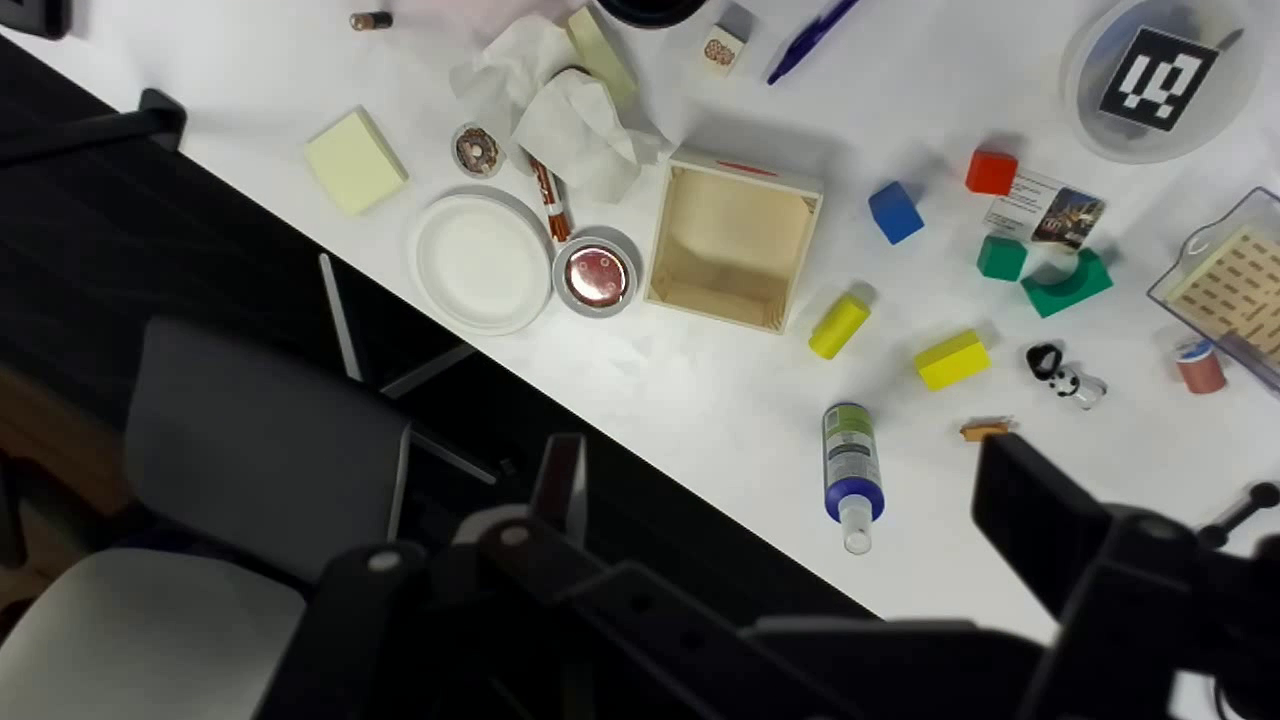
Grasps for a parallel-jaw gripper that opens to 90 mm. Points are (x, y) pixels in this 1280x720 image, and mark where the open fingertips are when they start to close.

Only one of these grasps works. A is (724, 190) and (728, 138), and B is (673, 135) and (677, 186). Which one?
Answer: A

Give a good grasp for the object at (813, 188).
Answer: [[735, 188], [740, 145]]

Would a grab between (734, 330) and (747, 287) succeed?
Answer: Yes

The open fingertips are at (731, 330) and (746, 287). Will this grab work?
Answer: Yes

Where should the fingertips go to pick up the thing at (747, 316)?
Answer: [[700, 321], [707, 277]]

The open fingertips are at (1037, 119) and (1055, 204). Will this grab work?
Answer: No

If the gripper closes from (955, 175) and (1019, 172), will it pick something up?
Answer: Yes

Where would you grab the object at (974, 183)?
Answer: [[954, 166], [1021, 171]]

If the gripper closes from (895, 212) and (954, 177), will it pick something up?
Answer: No

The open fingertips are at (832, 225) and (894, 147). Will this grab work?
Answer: No

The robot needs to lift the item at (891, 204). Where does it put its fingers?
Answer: [[868, 227], [923, 191]]

